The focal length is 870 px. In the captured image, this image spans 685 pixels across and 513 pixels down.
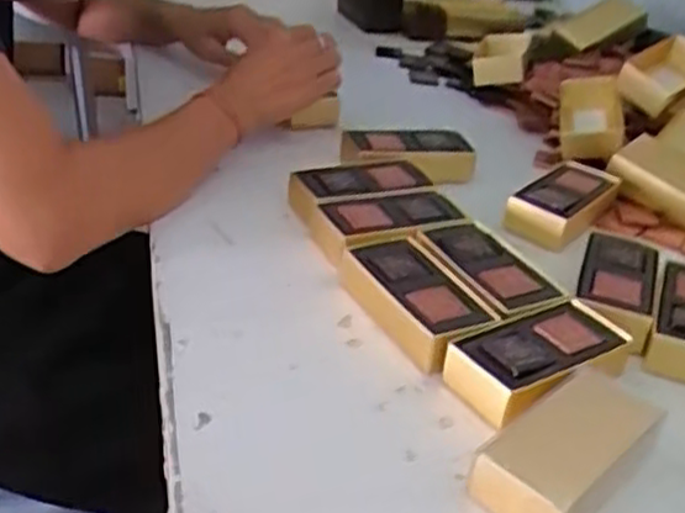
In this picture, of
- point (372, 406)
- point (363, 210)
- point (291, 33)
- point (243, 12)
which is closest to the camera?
point (372, 406)

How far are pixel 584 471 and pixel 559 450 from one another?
0.054ft

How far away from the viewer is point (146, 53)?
955mm

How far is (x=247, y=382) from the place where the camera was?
52.6cm

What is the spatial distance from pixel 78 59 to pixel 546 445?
6.703 feet

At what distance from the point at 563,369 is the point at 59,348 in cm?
46.8

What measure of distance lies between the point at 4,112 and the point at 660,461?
1.556 ft

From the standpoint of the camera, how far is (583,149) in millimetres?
834

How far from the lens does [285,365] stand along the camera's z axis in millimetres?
544

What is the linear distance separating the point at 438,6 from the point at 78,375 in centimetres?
69.5

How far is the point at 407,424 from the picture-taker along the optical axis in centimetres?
51.4

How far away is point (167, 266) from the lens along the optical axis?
0.622m

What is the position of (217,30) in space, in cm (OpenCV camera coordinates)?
(-12.7, -23.1, 88.8)

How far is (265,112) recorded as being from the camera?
76.3 cm

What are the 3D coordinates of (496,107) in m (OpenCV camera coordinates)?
(0.169, -0.163, 0.947)

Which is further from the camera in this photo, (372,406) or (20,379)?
(20,379)

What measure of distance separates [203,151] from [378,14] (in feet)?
1.737

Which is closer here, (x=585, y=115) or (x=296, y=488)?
(x=296, y=488)

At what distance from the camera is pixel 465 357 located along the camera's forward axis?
0.533m

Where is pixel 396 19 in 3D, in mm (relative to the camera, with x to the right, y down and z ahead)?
(75, -326, 1189)

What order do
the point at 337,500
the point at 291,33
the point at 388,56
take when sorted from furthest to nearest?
the point at 388,56 → the point at 291,33 → the point at 337,500

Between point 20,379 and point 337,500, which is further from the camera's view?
point 20,379

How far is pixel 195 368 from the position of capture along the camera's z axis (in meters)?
0.534
